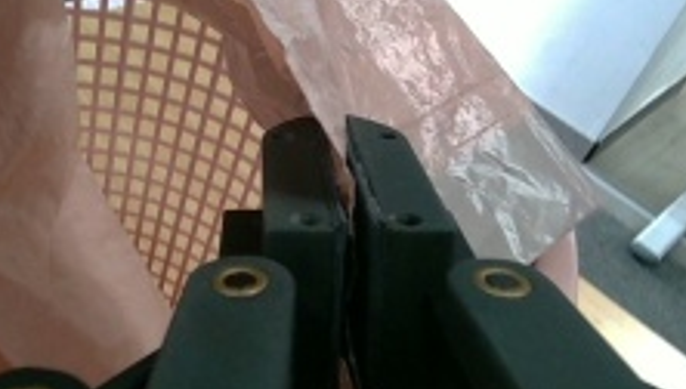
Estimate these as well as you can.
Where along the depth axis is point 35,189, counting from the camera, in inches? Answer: 7.0 in
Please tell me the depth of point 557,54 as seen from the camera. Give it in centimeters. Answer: 183.4 cm
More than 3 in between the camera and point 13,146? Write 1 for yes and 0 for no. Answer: 1
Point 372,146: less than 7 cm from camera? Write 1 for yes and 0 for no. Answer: 0
